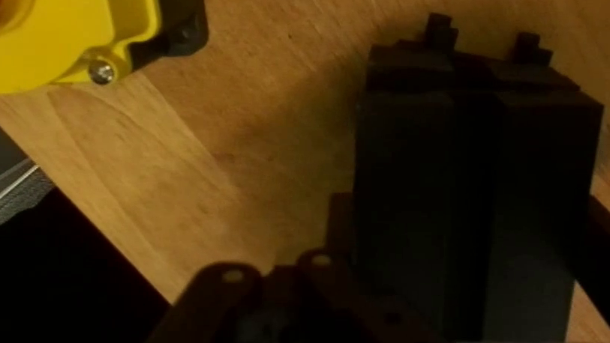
camera distance: the spot at (425, 52) less than the spot at (254, 67)? yes
how far away is the spot at (95, 43) from the camera in this shot
Answer in inches. Just the number. 6.3
depth of the spot at (415, 264)
Answer in inches. Just the number. 5.8
From where this photo was taken, how far away is the spot at (222, 291) in inches? Just the number. 4.4
Between the spot at (193, 290) and the spot at (262, 48), what's closest to the camera? spot at (193, 290)
Please give distance of the spot at (222, 291) from the spot at (425, 52). Answer in inches. Just the number. 4.5
Find the distance between the spot at (95, 43) and the spot at (254, 67). Answer in inches. Just the number. 3.0
